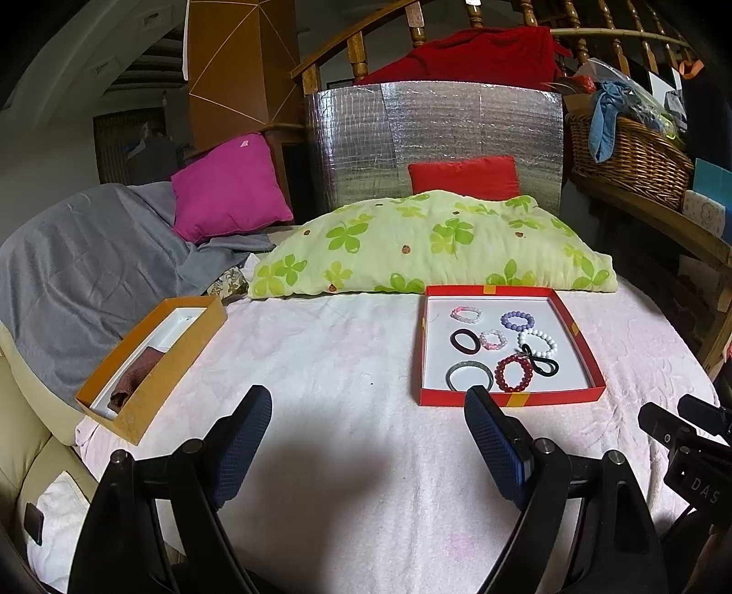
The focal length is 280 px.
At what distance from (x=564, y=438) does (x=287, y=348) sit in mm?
438

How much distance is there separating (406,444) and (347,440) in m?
0.069

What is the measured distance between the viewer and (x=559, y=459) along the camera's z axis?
0.060 m

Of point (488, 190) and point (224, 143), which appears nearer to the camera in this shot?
point (224, 143)

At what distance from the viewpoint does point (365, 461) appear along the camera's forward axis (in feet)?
0.929

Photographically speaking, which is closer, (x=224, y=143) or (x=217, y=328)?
(x=217, y=328)

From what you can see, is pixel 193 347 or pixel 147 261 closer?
pixel 193 347

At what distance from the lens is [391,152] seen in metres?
0.962

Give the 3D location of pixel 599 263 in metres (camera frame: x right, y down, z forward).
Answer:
(0.547, -0.117, 0.480)

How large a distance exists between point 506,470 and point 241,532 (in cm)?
29.0

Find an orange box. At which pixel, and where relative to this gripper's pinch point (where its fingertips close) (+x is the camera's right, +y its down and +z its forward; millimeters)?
[182,352], offset (-339, 37, 308)

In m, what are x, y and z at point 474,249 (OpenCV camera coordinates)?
(0.225, -0.133, 0.541)

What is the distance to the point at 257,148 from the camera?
0.768 meters

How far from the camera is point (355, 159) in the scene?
1.002 metres

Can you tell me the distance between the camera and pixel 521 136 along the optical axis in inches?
30.84

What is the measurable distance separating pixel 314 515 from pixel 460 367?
271mm

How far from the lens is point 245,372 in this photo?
0.423 m

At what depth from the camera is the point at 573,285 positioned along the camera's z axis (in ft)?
1.642
